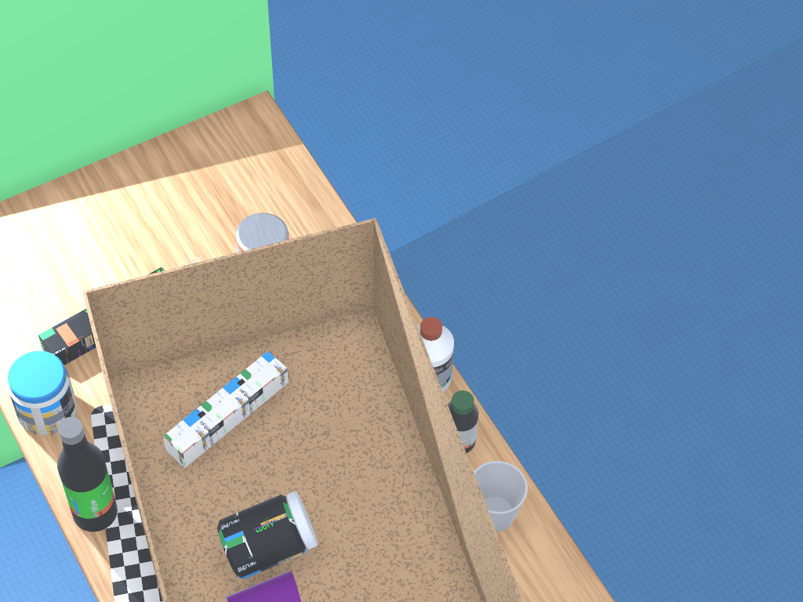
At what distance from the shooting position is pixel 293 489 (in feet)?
7.74

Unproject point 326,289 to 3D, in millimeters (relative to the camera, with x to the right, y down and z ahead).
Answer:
(-105, -16, 2440)

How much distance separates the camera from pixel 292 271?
237.7 cm

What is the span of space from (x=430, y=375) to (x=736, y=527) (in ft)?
3.69

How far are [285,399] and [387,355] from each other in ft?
0.53

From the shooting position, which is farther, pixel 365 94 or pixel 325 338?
pixel 365 94

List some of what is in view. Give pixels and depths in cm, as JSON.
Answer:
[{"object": "bottle", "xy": [465, 418], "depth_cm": 232.5}]

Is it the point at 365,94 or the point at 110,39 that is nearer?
the point at 110,39

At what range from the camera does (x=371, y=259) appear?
7.914 ft

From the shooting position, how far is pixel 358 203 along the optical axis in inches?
138.95

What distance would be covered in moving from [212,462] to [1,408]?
1.018 ft

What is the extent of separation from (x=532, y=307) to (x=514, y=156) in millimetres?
373

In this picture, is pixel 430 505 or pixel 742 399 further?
pixel 742 399

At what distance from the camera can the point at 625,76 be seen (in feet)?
12.22

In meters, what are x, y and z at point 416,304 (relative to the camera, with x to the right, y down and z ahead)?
(0.030, 0.007, 3.397)

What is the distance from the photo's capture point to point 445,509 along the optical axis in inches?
92.36

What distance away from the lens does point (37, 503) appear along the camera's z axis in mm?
3149

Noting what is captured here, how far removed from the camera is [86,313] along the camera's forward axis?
2.47 metres
